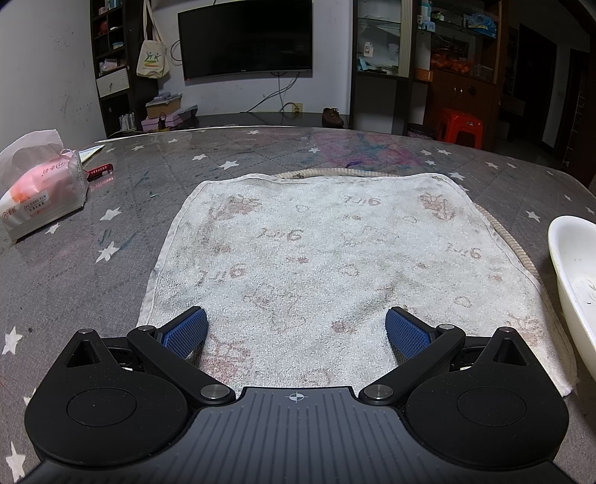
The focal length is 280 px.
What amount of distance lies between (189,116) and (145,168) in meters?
2.104

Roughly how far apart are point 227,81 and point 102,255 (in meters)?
2.260

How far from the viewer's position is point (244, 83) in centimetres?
196.7

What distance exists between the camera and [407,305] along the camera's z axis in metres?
0.164

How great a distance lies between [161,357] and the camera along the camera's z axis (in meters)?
0.076

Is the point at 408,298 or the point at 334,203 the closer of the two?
the point at 408,298

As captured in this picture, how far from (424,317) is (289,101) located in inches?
88.43

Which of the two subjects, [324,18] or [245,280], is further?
[324,18]

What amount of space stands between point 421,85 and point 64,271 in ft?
7.645

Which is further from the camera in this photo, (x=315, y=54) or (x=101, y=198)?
(x=315, y=54)

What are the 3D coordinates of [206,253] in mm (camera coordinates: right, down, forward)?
(-68, 6, 201)

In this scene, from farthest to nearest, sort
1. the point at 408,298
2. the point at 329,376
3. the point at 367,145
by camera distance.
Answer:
the point at 367,145 → the point at 408,298 → the point at 329,376

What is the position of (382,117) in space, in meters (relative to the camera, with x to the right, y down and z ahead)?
(0.663, -0.989, 1.928)

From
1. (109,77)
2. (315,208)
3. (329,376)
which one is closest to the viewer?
(329,376)

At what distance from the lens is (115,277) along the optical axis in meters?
0.176

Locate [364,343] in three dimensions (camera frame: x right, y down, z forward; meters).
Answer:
(0.037, 0.054, 0.143)

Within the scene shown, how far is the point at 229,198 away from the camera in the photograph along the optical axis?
0.850 feet

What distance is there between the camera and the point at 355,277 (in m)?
0.183

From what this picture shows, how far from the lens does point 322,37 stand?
1691mm

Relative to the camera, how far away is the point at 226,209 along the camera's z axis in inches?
9.71

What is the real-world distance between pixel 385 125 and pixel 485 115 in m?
1.015

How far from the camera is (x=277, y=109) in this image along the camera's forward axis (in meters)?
2.095

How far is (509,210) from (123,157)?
568 mm
